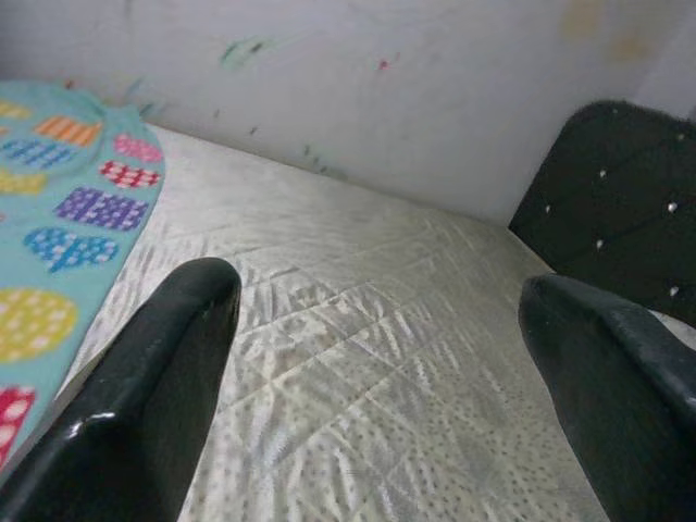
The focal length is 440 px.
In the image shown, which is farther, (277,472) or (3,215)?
(3,215)

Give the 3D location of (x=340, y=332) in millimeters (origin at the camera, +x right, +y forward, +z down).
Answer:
(-21, 770, 124)

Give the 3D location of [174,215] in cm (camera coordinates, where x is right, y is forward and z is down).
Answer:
(-36.9, 91.0, -9.3)

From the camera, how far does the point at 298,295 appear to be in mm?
821

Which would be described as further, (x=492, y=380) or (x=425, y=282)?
(x=425, y=282)

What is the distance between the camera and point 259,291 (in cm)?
78.7

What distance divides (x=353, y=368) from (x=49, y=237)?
532 mm

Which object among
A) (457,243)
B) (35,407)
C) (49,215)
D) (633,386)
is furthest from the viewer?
(457,243)

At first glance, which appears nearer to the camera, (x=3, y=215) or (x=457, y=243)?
(x=3, y=215)

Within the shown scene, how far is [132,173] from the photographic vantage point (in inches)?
39.39

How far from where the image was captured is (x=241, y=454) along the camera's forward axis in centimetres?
50.0

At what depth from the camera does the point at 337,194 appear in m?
1.405

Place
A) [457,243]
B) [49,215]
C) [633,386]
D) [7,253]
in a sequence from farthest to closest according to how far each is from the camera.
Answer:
[457,243], [49,215], [7,253], [633,386]

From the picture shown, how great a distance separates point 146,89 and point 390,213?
2.747 ft

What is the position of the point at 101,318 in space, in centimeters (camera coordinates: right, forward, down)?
(-34.5, 60.4, 7.8)

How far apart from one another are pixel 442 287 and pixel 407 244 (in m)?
0.215

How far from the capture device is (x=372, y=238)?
118.8 centimetres

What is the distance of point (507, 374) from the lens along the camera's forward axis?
0.845 meters

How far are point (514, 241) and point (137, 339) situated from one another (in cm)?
168.9

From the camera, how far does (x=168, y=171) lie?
1.089m

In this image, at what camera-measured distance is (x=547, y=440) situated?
2.354 ft

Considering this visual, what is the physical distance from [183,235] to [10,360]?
0.400m

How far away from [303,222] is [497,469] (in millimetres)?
714
